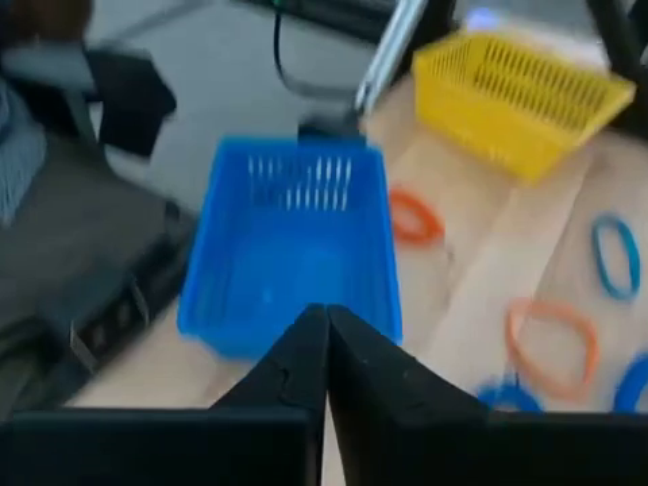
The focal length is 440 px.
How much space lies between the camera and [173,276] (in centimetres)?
28.8

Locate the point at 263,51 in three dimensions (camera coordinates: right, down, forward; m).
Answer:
(-0.294, -0.929, 2.108)

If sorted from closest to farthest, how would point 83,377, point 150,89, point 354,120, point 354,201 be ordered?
point 83,377 < point 354,201 < point 354,120 < point 150,89

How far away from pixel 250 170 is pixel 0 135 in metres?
0.482

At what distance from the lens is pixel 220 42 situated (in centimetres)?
213.5

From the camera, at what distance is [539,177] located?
1.227 ft

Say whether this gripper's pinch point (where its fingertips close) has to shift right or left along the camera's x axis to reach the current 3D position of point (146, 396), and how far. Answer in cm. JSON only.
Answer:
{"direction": "left", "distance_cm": 10.5}

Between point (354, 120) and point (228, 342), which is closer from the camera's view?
point (228, 342)

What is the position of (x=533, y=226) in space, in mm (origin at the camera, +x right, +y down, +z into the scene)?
(163, -13, 352)

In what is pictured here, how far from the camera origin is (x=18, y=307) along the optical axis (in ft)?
1.497

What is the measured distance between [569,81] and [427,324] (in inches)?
10.87

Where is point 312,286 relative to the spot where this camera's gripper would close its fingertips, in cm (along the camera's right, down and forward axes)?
(-1.1, 1.1, 19.0)

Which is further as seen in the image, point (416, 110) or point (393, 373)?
point (416, 110)

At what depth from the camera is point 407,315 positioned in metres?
0.293

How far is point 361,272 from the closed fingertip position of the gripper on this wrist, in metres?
0.195

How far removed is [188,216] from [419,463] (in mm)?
551

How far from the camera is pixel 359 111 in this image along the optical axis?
0.433 m

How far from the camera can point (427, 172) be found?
38.3 cm

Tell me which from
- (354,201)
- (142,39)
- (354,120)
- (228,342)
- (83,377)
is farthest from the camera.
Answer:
(142,39)

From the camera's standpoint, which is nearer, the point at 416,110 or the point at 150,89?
the point at 416,110

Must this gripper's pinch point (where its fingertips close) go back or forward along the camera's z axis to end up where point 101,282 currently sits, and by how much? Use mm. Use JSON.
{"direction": "forward", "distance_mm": 121}

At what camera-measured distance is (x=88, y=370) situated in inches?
9.37

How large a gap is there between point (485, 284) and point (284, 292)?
0.140 m

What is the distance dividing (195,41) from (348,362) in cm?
238.3

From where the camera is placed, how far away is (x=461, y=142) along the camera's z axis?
40.8 centimetres

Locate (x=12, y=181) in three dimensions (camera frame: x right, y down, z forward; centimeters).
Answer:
(-40.9, -8.1, 54.1)

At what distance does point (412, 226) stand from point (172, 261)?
0.179m
